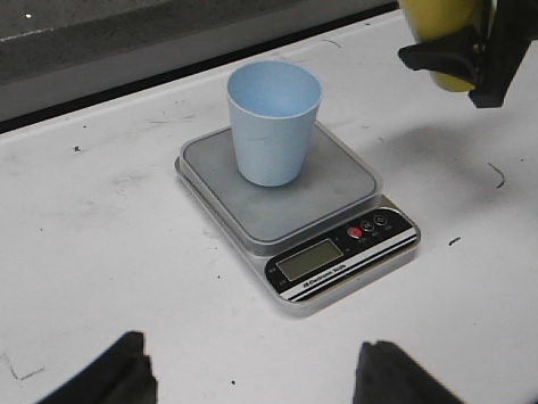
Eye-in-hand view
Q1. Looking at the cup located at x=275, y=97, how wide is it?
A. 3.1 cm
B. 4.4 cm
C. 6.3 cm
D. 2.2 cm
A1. C. 6.3 cm

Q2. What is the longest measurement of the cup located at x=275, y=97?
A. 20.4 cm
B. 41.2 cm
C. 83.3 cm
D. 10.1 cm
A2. D. 10.1 cm

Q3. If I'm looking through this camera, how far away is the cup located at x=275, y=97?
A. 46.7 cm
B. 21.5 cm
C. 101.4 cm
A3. A. 46.7 cm

